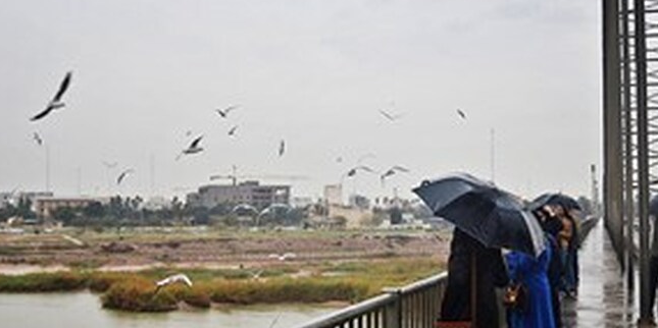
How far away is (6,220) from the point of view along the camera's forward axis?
60.7 ft

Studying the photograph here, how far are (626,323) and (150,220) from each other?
14.4 meters

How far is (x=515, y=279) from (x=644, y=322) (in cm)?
523

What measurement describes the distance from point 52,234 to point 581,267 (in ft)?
50.8

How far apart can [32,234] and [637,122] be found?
19.1 m

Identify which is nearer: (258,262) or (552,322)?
(552,322)

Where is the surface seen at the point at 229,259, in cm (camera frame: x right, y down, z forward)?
(-410, 392, 3777)

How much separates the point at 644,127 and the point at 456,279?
383 inches

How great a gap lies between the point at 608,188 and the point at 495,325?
2947 centimetres

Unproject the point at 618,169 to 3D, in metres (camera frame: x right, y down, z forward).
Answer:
(8.28, 0.16, 26.21)

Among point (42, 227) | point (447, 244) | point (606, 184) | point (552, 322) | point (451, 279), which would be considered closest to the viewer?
point (451, 279)

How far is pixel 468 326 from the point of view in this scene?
4.80 metres

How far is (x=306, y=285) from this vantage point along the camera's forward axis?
30087 millimetres

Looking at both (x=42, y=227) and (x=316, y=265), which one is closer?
(x=42, y=227)

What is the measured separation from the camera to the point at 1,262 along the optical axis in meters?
28.4

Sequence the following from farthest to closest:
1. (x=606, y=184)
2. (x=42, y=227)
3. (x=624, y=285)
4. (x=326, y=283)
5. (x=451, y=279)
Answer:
(x=606, y=184) > (x=326, y=283) > (x=42, y=227) > (x=624, y=285) > (x=451, y=279)

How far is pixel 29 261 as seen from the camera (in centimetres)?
3101

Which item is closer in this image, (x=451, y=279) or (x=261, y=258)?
(x=451, y=279)

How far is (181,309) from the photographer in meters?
34.4

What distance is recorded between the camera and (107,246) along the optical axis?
31.5 meters

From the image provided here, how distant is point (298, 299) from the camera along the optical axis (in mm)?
30138

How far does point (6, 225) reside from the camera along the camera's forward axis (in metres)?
18.9

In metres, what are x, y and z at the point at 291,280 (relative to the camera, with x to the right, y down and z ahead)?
(-1.32, 4.09, 32.12)
